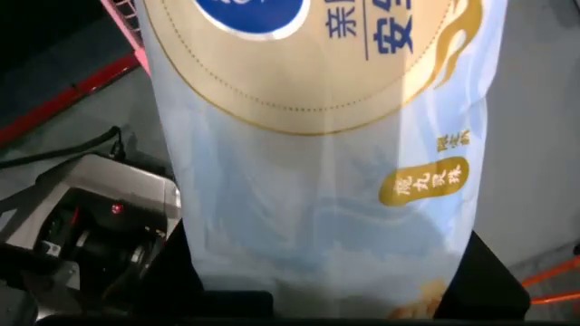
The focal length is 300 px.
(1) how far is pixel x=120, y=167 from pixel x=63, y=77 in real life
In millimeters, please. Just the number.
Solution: 368
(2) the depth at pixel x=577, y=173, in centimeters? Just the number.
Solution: 129.0
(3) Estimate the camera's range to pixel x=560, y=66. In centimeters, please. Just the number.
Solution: 124.6
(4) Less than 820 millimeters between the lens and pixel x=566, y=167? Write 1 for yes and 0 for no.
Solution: 0
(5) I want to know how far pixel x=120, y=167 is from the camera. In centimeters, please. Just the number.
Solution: 79.6
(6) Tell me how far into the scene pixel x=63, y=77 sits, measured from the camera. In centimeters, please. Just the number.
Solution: 89.0
